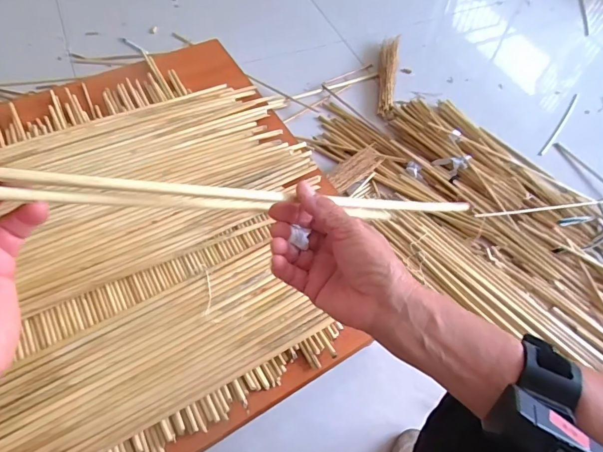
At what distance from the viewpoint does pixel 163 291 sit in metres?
0.54

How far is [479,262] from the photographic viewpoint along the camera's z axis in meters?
0.84

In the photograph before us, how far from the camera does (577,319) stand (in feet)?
2.62

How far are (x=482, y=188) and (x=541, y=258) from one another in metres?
0.19

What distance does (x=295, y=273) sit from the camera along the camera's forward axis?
34.0 centimetres

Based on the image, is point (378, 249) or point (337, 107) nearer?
point (378, 249)

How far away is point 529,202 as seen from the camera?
2.925 ft

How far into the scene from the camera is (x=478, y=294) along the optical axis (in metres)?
0.79

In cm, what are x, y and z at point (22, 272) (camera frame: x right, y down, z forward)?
(-37.9, 6.3, 54.0)

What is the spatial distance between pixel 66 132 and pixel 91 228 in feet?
0.66

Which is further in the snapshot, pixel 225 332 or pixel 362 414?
pixel 362 414

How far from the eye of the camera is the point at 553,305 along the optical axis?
2.667 ft

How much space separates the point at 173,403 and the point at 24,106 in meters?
0.58

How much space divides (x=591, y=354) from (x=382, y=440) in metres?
0.44

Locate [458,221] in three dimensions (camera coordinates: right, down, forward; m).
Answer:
(0.349, -0.009, 0.880)

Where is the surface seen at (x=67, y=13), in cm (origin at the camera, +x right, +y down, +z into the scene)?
(-69.9, -63.6, 118.8)

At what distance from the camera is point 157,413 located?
0.45 metres

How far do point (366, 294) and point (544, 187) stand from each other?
842 mm

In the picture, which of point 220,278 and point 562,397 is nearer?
point 562,397

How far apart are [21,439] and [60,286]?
0.597ft

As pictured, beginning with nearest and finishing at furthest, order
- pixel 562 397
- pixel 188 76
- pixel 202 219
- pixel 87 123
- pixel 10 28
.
pixel 562 397
pixel 202 219
pixel 87 123
pixel 188 76
pixel 10 28

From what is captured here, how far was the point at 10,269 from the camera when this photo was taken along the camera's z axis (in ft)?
0.82

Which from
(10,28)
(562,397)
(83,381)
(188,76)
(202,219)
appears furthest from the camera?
(10,28)
